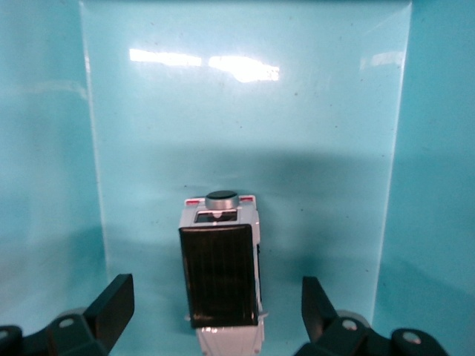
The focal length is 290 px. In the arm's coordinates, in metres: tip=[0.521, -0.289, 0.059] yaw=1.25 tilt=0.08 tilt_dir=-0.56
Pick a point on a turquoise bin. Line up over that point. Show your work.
Turquoise bin: at (329, 109)
Spot straight below the gripper: (221, 277)
Error right in the image ≈ 0.076 m
Error up in the image ≈ 0.099 m
Image right, in the arm's axes = (cos(yaw), sin(yaw)) = (cos(1.25), sin(1.25)) = (0.315, 0.949)
Image up, in the arm's axes = (-sin(yaw), cos(yaw)) = (-0.949, 0.315)
Move = error right × image right + error up × image up = 0.076 × (0.315, 0.949) + 0.099 × (-0.949, 0.315) = (-0.070, 0.103) m
Target = tip + move = (0.521, -0.289) + (-0.070, 0.103) = (0.451, -0.186) m
Distance to move = √((-0.070)² + 0.103²) = 0.125 m
Lined up to begin with (within 0.02 m)? 0.125 ≥ 0.02, so no
